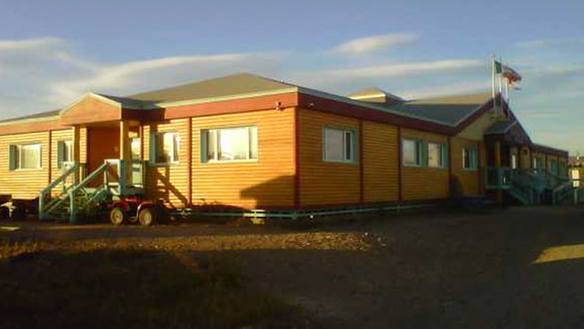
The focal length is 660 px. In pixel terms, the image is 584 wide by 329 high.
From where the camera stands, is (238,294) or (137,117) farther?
(137,117)

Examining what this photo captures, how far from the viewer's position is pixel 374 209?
72.6ft

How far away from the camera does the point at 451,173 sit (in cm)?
2825

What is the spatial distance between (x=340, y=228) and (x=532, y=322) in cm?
985

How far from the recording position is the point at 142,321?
7676 mm

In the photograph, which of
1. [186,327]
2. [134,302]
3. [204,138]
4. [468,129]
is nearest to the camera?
[186,327]

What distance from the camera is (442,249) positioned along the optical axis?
559 inches

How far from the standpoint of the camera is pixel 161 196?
21.2 meters

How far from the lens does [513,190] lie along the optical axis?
3263 centimetres

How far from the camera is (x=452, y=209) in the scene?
2695 cm

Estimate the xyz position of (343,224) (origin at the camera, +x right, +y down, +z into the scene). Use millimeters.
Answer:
(1469, 1714, 18801)

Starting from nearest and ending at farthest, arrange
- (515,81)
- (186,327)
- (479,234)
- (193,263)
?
(186,327), (193,263), (479,234), (515,81)

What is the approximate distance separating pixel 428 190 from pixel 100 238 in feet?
48.7

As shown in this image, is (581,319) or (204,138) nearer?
(581,319)

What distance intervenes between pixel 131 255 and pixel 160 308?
328 cm

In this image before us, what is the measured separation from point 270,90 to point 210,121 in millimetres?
2359

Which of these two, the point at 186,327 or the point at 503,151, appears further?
the point at 503,151

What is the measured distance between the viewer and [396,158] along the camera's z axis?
23.7 m

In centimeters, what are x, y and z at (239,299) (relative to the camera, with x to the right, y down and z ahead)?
(-67, 173, 845)

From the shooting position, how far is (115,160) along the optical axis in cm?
2109

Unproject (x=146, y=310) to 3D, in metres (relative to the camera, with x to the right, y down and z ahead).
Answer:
(-1.80, 1.81, 8.16)

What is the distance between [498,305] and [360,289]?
2085 mm

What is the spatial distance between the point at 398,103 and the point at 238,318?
98.3 feet
